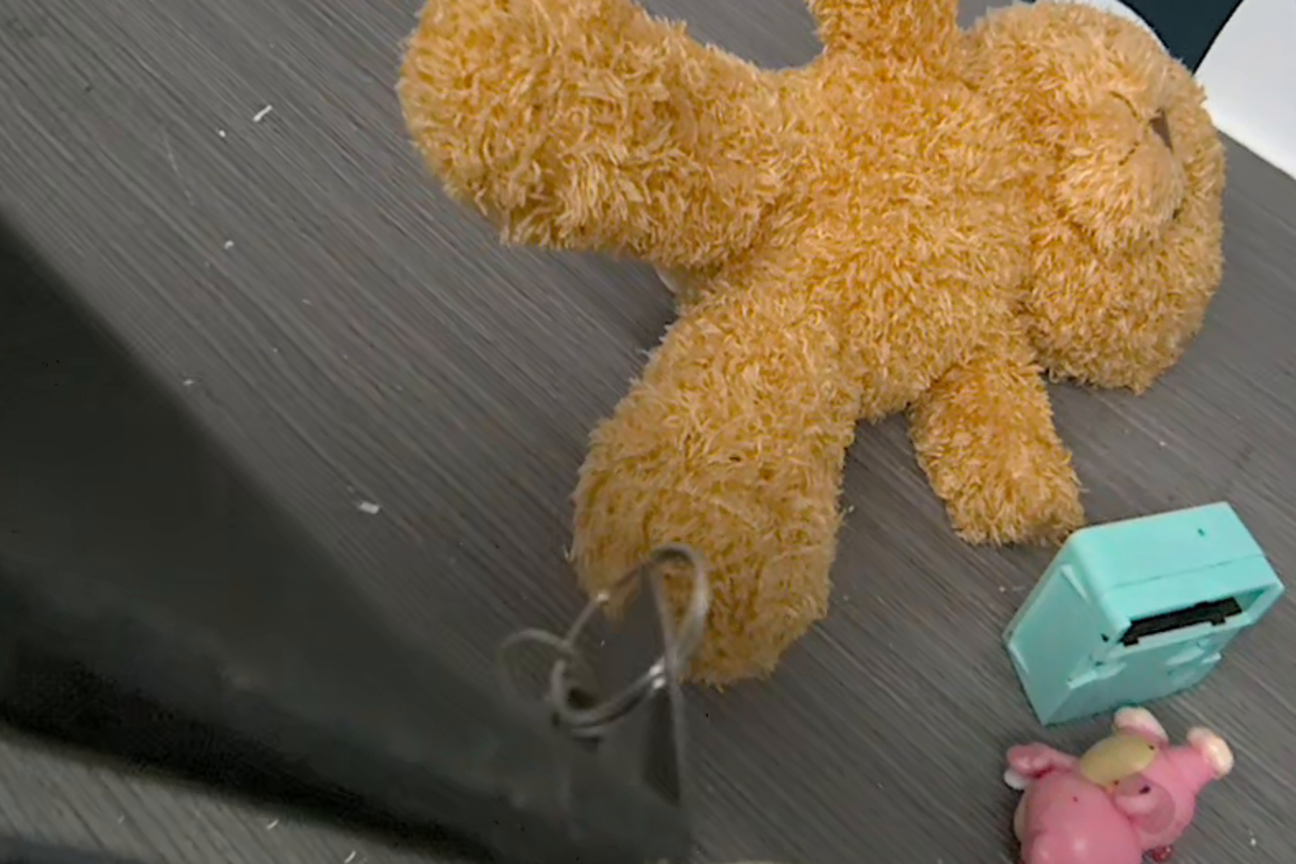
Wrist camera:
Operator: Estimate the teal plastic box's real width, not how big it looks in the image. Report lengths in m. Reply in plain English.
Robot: Best guess: 0.080 m.
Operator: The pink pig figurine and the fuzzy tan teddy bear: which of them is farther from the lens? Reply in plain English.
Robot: That's the fuzzy tan teddy bear.
